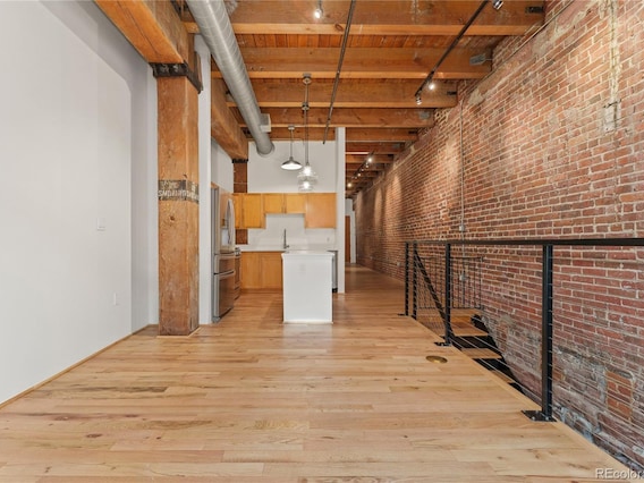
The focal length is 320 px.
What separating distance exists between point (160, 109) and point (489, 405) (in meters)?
4.28

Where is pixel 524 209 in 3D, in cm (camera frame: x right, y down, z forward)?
(241, -39, 402)

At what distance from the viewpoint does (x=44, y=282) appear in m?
2.51

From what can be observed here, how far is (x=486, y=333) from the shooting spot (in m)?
4.41

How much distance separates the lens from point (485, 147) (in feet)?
15.9

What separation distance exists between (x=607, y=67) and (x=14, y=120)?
15.8 ft

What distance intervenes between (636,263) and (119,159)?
4.99 metres

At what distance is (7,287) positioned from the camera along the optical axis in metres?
2.18

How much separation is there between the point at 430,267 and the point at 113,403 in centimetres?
570

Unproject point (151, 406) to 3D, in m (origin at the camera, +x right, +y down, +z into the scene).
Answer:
(-1.18, 1.14, 2.18)

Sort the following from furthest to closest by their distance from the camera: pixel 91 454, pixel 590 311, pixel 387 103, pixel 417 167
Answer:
pixel 417 167
pixel 387 103
pixel 590 311
pixel 91 454

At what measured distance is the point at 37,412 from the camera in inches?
81.7

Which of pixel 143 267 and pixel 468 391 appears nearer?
pixel 468 391

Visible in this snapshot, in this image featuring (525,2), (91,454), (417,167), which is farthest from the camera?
(417,167)

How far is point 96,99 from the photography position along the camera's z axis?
10.4ft

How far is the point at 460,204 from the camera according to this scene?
5.55 meters

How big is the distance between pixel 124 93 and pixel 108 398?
327 centimetres

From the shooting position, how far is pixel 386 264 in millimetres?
10477

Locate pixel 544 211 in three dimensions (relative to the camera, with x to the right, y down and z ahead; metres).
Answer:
(2.43, -0.33, 3.68)

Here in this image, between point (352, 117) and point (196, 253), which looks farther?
point (352, 117)

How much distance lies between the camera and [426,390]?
248 cm

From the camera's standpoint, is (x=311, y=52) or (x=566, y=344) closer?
(x=566, y=344)

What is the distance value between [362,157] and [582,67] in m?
6.96
